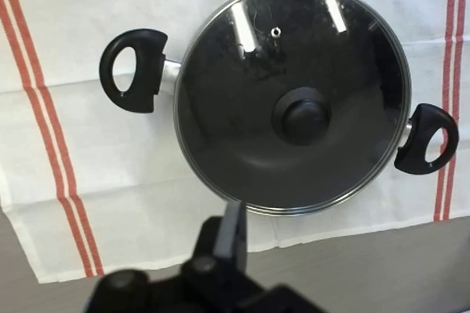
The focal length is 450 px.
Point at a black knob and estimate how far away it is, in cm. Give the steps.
Position in the image: (300, 114)
Edges: (272, 116), (330, 116)
Size in the image = 330 - 272 = 58 px
Physical size ≈ 5.9 cm
Depth = focal length · physical size / size in the image = 450 · 5.9 / 58 = 45.8 cm
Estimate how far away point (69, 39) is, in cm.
51.6
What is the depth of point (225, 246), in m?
0.125
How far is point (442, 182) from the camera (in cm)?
66.6
